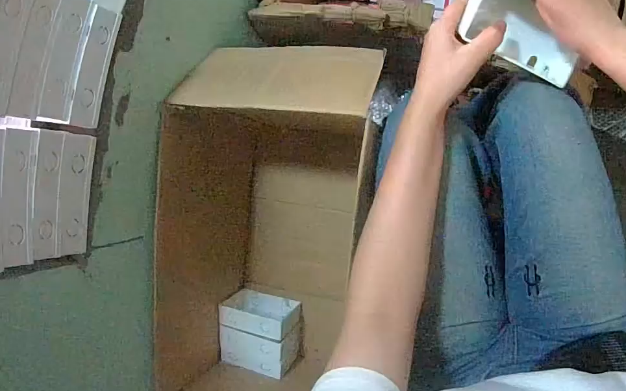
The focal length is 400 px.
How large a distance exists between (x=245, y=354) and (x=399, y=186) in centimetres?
51.5

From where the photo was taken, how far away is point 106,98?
412mm

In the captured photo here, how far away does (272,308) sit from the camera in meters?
0.76

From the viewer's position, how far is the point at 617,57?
255mm

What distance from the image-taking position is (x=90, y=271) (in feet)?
1.41

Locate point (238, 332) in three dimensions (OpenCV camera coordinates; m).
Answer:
(-0.147, 0.256, 0.718)

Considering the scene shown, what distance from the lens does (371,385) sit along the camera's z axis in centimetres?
28.3

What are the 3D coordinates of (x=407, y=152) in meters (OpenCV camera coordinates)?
(0.091, -0.042, 0.377)

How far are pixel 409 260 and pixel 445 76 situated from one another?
0.599 ft

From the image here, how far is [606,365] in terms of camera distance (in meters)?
0.34

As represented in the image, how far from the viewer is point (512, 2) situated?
362 mm

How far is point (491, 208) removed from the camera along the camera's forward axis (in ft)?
1.49

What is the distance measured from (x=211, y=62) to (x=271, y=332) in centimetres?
46.9

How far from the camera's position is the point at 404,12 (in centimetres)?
57.2

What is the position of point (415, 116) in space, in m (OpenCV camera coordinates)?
(0.100, -0.078, 0.377)
